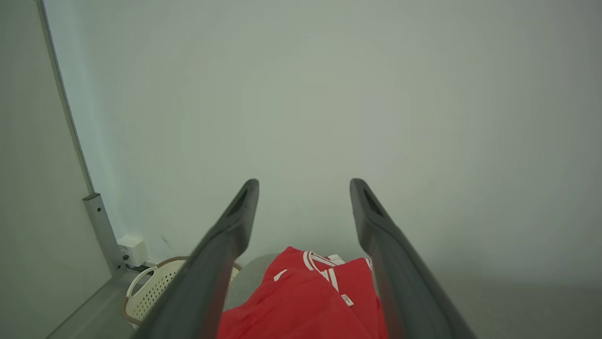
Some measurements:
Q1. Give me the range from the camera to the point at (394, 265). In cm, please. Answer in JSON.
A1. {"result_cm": 6.4}

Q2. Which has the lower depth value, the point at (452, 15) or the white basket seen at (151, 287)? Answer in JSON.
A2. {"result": "point at (452, 15)"}

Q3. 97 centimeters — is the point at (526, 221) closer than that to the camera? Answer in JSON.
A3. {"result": true}

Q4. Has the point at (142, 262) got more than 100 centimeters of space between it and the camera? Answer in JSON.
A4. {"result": false}

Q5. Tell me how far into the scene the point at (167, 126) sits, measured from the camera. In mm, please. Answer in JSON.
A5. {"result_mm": 579}

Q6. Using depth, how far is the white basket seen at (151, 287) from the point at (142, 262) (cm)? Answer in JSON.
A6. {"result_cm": 11.6}

